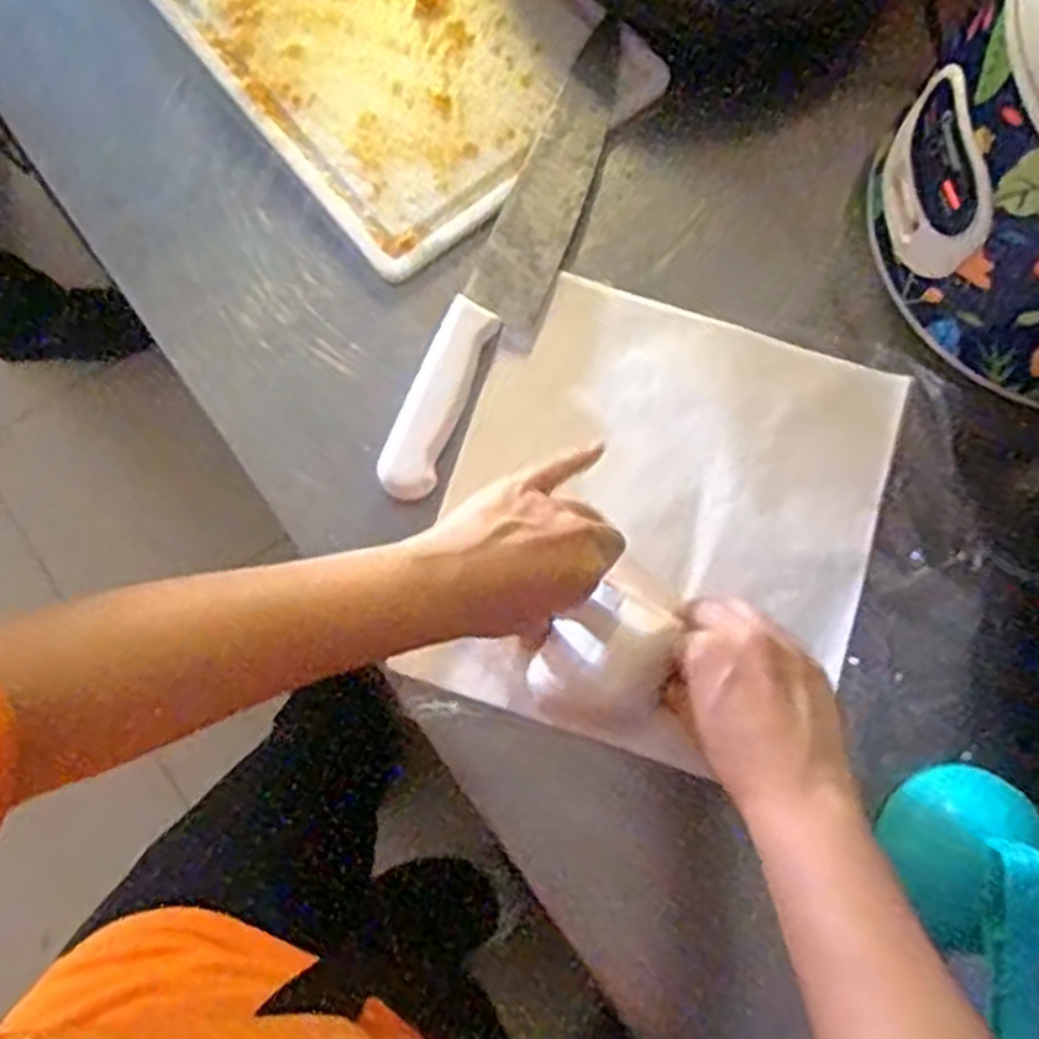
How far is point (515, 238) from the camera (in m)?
0.582
